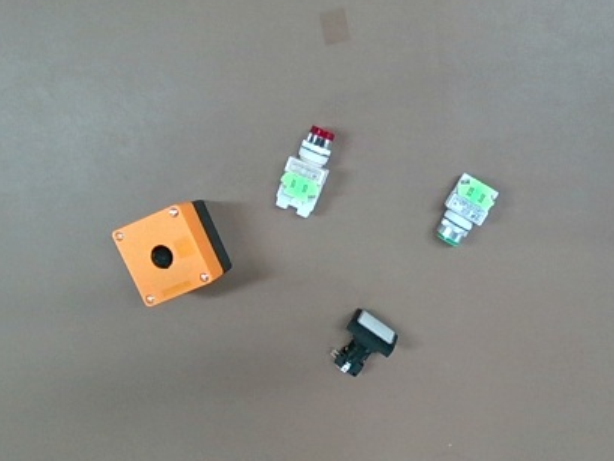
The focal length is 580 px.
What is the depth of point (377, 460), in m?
0.625
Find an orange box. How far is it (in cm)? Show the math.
Pixel: (173, 253)
Edge pixels: (129, 271), (217, 232)
Apparent size = sqrt((217 - 129)^2 + (271 - 232)^2) = 96 px
Actual size ≈ 8.8 cm
Distance = focal length * actual size / apparent size = 580 * 8.8 / 96 = 53.2 cm
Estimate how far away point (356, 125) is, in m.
0.551
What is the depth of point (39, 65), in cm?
56.1
